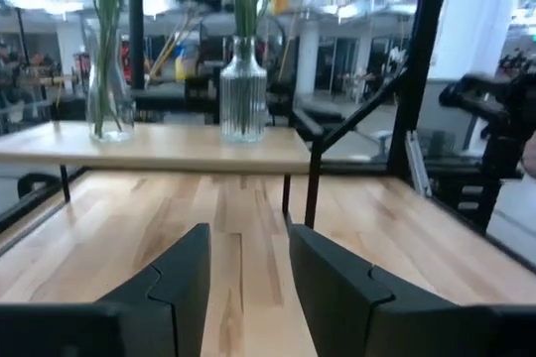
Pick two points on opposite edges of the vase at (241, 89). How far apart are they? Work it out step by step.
Physical span ≈ 6.5 cm
Edges: (220, 89), (265, 89)
Apparent span = 265 - 220 = 45 px
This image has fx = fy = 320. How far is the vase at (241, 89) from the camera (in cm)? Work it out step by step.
Depth = focal length · physical span / apparent span = 320 · 6.5 / 45 = 46.2 cm
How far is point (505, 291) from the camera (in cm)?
34.6
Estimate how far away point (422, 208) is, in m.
0.522
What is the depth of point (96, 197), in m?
0.543
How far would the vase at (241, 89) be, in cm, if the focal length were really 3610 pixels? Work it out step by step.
Depth = focal length · physical span / apparent span = 3610 · 6.5 / 45 = 521.4 cm
